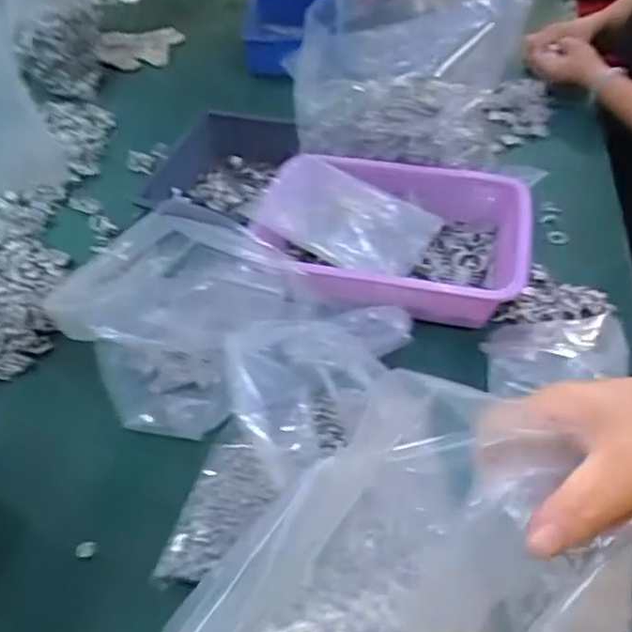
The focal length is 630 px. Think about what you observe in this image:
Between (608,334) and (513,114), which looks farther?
(513,114)

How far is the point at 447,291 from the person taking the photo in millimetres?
624

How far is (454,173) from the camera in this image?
0.755m

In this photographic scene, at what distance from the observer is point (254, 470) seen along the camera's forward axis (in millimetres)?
545

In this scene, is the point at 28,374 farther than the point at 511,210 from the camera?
No

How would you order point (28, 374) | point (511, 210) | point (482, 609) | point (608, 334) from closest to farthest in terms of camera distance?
point (482, 609)
point (608, 334)
point (28, 374)
point (511, 210)

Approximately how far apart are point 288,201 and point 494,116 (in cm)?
40.5

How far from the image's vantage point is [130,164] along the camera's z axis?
0.949 m

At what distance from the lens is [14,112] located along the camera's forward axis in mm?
985

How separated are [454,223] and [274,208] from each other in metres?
0.221

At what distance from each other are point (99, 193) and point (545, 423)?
2.526 ft

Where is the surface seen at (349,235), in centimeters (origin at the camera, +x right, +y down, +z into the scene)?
(3.9, -9.4, 73.2)

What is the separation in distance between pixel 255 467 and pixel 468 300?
0.870 ft

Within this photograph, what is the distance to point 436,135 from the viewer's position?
75.5cm

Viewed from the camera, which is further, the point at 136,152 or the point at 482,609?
the point at 136,152

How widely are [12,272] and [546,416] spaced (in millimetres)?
667

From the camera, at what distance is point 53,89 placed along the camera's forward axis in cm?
106.9

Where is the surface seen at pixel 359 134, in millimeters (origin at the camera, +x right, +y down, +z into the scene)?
(55, -230, 798)

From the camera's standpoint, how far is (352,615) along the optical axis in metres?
0.408

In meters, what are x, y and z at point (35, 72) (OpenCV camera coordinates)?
(-0.470, -0.407, 1.055)

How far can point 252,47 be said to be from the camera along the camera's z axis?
3.601 ft

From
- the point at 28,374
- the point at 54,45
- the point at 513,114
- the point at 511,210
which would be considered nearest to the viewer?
the point at 28,374

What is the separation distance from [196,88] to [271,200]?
0.543 meters
